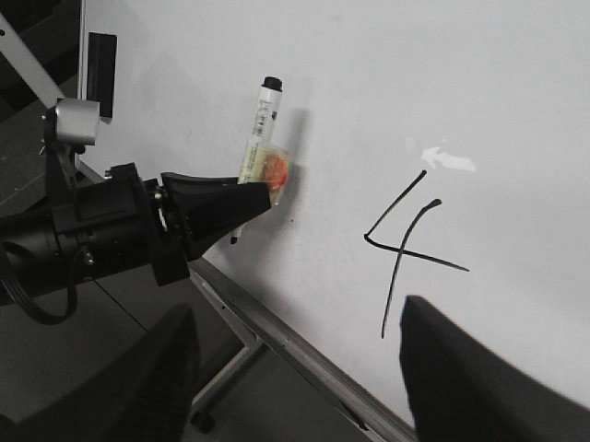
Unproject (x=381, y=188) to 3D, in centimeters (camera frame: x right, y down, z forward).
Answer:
(5.4, -1.5, 29.7)

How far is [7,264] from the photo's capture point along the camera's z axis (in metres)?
0.25

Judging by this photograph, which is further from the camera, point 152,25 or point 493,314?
point 152,25

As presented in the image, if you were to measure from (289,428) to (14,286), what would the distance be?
1.18m

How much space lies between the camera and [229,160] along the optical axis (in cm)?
44.8

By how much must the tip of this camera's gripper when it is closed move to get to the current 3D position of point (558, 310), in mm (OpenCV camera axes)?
(122, 15, 99)

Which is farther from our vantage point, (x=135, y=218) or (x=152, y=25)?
(x=152, y=25)

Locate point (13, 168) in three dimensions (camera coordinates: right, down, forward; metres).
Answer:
(-0.622, -0.094, 0.993)

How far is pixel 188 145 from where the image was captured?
51.5cm

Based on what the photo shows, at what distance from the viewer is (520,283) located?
0.23 meters

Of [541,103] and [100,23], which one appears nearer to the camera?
[541,103]

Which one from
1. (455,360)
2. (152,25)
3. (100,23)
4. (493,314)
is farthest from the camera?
(100,23)

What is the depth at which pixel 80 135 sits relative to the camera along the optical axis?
0.902 ft

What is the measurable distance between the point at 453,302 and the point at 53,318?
0.23 metres

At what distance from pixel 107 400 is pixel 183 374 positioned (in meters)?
0.03

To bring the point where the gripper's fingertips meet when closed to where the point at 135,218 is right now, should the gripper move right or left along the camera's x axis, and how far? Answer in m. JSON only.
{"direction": "left", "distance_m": 0.103}

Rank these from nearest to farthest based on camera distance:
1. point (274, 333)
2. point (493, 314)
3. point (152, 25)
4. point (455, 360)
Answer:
point (455, 360) → point (493, 314) → point (274, 333) → point (152, 25)

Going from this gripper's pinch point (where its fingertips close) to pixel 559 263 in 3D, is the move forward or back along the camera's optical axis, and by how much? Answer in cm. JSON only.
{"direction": "forward", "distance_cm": 9.8}

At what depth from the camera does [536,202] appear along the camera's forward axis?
0.729ft

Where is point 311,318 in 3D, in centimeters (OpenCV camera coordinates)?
(1.0, 8.5, 35.9)

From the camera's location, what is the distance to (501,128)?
0.23 meters

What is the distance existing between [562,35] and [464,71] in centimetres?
5.0

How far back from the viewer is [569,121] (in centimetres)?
20.9

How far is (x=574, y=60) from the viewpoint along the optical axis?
206 mm

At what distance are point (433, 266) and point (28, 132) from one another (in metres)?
1.11

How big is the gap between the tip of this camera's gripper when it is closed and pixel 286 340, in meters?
0.28

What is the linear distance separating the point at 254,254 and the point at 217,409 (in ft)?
3.71
